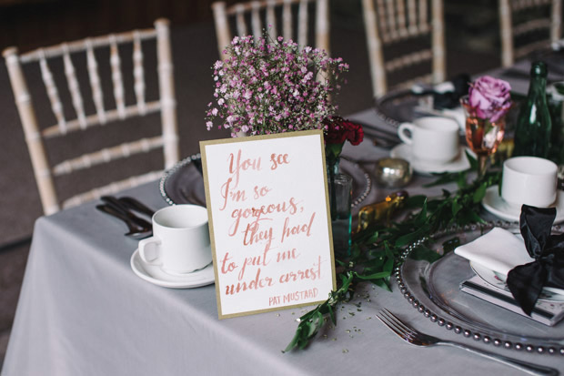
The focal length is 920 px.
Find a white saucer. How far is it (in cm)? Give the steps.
Pixel: (428, 165)
Edge pixels: (389, 155), (469, 166)
Size in pixels = sqrt((469 - 389)^2 + (166 - 155)^2) = 81 px
Real size: about 14.5 cm
Depth = focal length * real size / size in pixels = 920 * 14.5 / 81 = 164.7 cm
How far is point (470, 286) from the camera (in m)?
1.237
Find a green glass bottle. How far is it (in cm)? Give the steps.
Pixel: (534, 117)
Edge pixels: (530, 155), (539, 61)
Size in pixels = sqrt((539 - 530)^2 + (155 - 61)^2) = 94 px
Real size: about 16.5 cm
Depth = focal length * real size / size in pixels = 920 * 16.5 / 94 = 161.5 cm
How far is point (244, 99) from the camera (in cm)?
122.1
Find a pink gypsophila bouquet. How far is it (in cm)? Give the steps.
Pixel: (273, 86)
Edge pixels: (215, 94), (347, 70)
Size in pixels = sqrt((347 - 215)^2 + (94 - 70)^2) = 134 px
Real size: about 18.1 cm
Depth = focal length * real size / size in pixels = 920 * 18.1 / 134 = 124.3 cm
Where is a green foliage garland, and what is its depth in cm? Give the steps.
Pixel: (395, 241)
Edge pixels: (284, 350), (498, 172)
Size in pixels = sqrt((498 - 284)^2 + (350 - 172)^2) = 278 px
Real size: about 41.5 cm
Depth = focal length * real size / size in pixels = 920 * 41.5 / 278 = 137.3 cm
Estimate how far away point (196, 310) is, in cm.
124.4
